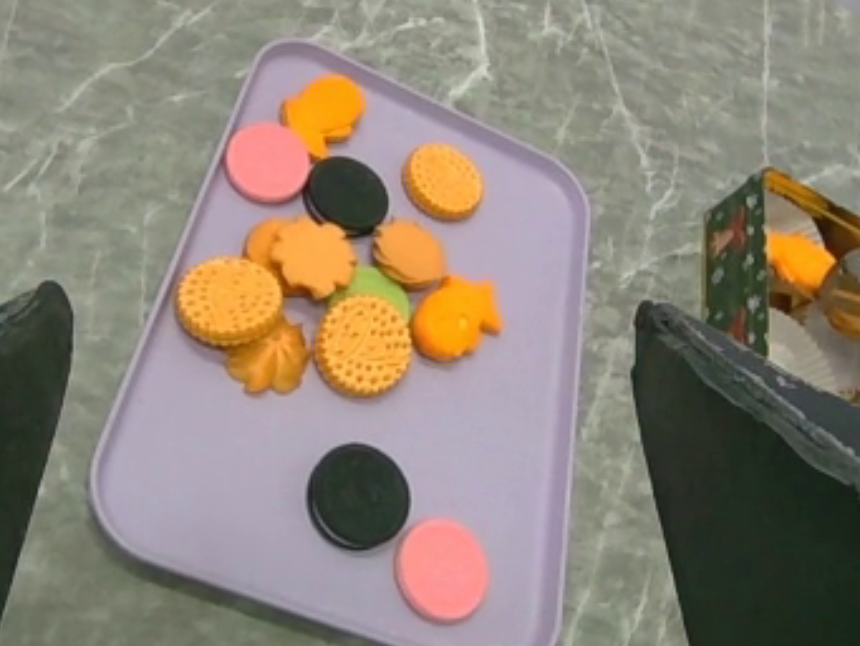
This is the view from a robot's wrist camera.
Going from the top of the image toward the bottom, which do you get to later: the orange cookie @ (366,346) or the black cookie @ (359,485)?
Options: the black cookie | the orange cookie
the black cookie
If the photo were flipped upside down, which of the orange cookie @ (366,346) or the black cookie @ (359,485) would end up nearer the top edge?
Options: the orange cookie | the black cookie
the black cookie
